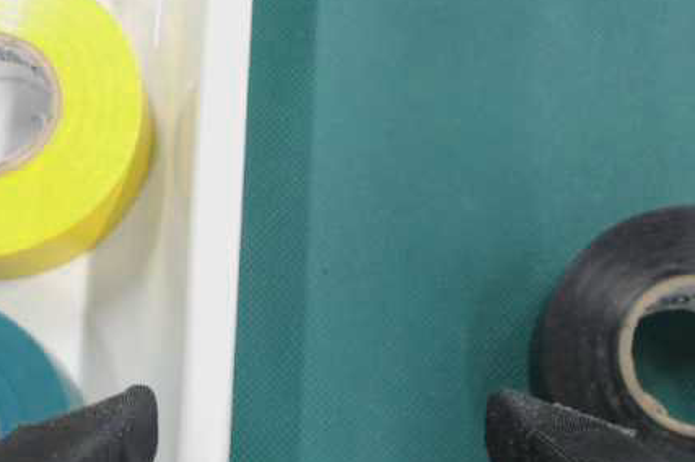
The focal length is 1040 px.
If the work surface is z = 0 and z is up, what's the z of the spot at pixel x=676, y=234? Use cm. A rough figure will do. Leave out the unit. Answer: 2
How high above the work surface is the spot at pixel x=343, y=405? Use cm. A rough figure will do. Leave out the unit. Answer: 0
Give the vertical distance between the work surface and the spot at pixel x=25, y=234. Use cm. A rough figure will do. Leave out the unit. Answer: 2
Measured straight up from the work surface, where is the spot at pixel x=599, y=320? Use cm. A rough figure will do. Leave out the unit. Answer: 2
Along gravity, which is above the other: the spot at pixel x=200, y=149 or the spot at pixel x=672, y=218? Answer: spot at pixel x=200, y=149
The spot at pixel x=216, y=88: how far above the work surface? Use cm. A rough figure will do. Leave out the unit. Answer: 4
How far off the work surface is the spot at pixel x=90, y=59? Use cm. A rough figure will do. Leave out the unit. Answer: 2
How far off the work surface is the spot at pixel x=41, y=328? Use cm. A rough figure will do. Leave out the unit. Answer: 0
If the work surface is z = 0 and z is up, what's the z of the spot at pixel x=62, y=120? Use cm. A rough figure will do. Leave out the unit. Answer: 2
